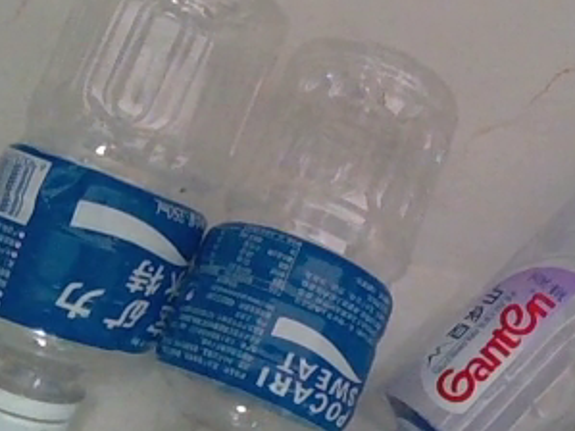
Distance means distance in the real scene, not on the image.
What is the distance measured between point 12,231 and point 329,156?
0.095 meters

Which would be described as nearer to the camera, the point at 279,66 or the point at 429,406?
the point at 429,406

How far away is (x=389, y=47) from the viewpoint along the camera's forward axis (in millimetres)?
308

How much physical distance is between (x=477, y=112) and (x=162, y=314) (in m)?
0.156

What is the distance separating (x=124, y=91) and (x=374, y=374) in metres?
0.132

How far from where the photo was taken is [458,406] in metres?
0.221

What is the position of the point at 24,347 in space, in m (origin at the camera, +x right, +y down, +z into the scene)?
(-0.073, 0.037, 0.221)

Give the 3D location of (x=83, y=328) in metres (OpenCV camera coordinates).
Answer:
(-0.055, 0.031, 0.216)

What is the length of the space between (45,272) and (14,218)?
0.057ft

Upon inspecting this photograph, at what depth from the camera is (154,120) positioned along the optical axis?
0.224m

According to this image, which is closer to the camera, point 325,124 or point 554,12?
point 325,124

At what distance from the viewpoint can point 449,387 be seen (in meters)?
0.224

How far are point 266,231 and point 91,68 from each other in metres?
0.068

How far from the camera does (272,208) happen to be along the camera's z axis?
0.231 metres

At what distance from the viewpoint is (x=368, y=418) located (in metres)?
0.268

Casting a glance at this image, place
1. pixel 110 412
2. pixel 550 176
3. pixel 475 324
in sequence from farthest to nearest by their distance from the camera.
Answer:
1. pixel 550 176
2. pixel 110 412
3. pixel 475 324

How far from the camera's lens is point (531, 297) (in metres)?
0.234

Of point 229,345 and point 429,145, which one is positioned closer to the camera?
point 229,345

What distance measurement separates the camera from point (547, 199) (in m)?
0.299

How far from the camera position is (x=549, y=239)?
257 millimetres

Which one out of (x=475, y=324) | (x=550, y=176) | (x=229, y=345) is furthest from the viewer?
(x=550, y=176)

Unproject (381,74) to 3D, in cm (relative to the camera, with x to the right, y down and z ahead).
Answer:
(3.3, -4.9, 26.0)

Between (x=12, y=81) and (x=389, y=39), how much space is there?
0.146 metres
